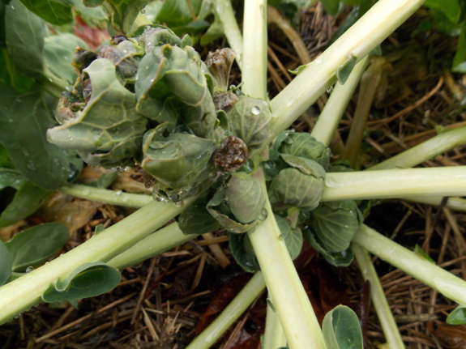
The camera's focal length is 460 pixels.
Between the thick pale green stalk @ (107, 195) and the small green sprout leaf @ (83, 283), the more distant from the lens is the thick pale green stalk.
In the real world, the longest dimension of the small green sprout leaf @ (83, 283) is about 0.038 m.
